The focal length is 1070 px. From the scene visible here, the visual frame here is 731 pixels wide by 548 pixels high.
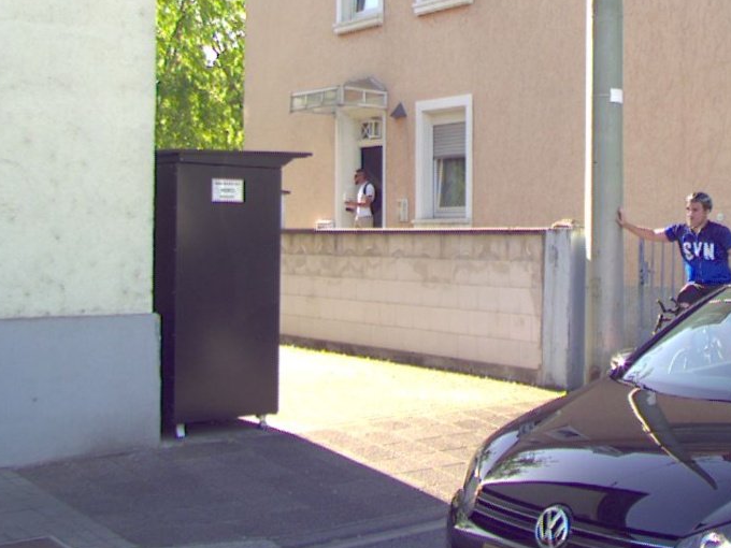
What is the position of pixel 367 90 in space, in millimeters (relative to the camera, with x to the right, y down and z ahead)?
(29, -2956, 17812)

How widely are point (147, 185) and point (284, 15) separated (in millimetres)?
13328

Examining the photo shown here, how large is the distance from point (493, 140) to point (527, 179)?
0.89 m

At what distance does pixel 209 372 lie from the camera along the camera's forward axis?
7592 mm

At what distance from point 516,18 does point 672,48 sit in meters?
2.82

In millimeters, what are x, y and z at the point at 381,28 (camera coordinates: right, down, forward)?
(266, -3916, 17564)

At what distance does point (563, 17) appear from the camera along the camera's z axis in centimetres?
1436

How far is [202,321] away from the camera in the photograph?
7584mm

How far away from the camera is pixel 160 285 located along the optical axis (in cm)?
759

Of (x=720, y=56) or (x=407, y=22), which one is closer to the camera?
(x=720, y=56)

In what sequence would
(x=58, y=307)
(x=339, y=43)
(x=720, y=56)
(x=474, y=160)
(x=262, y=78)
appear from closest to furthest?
1. (x=58, y=307)
2. (x=720, y=56)
3. (x=474, y=160)
4. (x=339, y=43)
5. (x=262, y=78)

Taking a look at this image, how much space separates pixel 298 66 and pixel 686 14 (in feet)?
28.1

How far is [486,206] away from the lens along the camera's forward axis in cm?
1566

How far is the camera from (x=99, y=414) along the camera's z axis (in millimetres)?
7043

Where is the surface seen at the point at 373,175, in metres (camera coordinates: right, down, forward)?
(0.16, -1.81, 20.34)

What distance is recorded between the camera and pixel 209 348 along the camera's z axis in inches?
299

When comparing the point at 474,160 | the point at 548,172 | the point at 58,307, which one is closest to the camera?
the point at 58,307

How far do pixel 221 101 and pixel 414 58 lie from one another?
1384 centimetres

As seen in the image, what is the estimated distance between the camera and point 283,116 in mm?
19988

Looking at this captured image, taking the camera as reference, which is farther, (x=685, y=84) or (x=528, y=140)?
(x=528, y=140)

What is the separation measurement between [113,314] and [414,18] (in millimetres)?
10906

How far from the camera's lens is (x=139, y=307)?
7.26 metres

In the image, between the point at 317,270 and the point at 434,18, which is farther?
the point at 434,18
